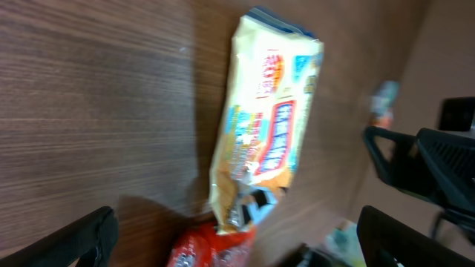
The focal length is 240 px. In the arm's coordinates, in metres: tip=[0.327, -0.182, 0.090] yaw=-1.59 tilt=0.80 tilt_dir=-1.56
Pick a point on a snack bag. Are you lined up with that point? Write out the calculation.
Snack bag: pixel (277, 51)
Where the gripper would land if lowered straight down: (123, 136)
Offset right in the picture ≈ 0.123 m
Offset up in the picture ≈ 0.048 m
Picture right, in the arm's axes = (cos(yaw), sin(yaw)) = (cos(-1.59), sin(-1.59)) = (-0.019, -1.000)
Picture up, in the arm's axes = (-sin(yaw), cos(yaw)) = (1.000, -0.019)
Move = offset right × picture right + offset up × picture up = 0.123 × (-0.019, -1.000) + 0.048 × (1.000, -0.019) = (0.046, -0.124) m
New position = tip + move = (0.327, -0.182) + (0.046, -0.124) = (0.373, -0.306) m
Distance to move = √(0.046² + (-0.124)²) = 0.132 m
Lined up (within 0.02 m)? 0.132 ≥ 0.02, so no
